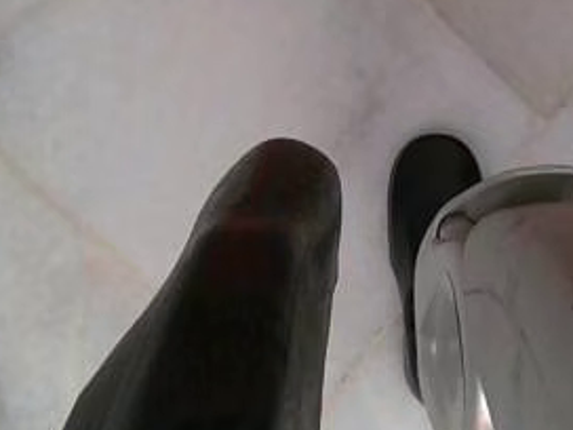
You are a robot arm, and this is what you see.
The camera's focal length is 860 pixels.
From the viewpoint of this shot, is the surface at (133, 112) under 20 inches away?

No.

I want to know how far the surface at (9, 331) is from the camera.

26.5 inches from the camera.

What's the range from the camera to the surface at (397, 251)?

24.7 inches, roughly.

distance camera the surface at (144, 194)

Estimated at 25.6 inches.

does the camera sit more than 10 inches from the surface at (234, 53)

Yes.

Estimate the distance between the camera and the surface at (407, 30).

Roughly 24.3 inches.

